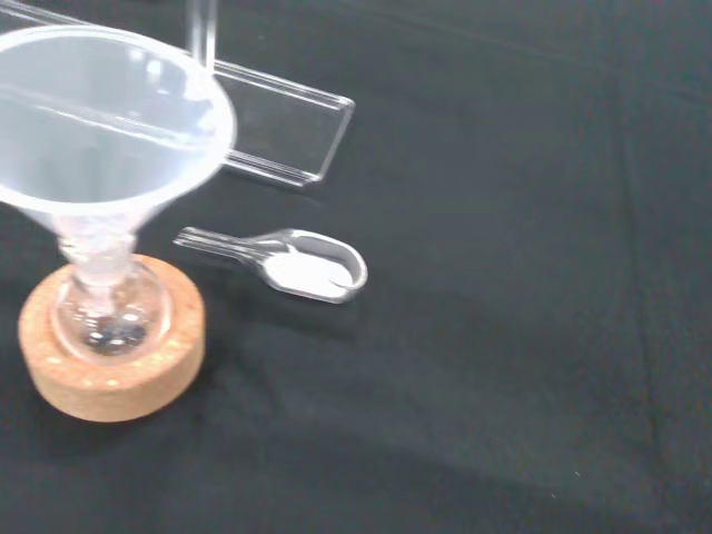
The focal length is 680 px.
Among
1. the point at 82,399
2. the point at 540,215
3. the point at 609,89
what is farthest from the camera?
the point at 609,89

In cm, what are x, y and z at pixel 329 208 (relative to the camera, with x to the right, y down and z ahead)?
(-1.8, -3.7, 42.5)

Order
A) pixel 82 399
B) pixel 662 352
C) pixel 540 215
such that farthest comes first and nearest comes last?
1. pixel 540 215
2. pixel 662 352
3. pixel 82 399

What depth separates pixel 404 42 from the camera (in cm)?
57.1

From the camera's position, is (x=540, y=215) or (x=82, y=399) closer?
(x=82, y=399)

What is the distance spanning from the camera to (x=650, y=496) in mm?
335

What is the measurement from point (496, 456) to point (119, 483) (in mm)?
174

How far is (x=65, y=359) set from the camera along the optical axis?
28.8 cm

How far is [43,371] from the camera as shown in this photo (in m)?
0.285

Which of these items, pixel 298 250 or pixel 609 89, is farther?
pixel 609 89

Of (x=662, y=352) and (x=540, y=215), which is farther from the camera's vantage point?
(x=540, y=215)

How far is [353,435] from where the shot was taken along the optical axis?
0.326m

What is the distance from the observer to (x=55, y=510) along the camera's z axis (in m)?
0.280

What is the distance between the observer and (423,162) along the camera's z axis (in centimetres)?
47.2

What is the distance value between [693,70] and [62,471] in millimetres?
612

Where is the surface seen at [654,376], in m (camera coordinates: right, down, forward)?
(0.166, 0.061, 0.385)

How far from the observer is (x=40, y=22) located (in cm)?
49.3

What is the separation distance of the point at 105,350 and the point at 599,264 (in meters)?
0.302

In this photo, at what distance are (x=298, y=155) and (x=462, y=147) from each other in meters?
0.122

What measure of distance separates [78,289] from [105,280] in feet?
0.060

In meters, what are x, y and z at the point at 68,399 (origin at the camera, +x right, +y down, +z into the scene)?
(-0.125, 0.057, 0.295)

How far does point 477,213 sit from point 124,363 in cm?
24.8

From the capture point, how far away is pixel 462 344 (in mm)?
374
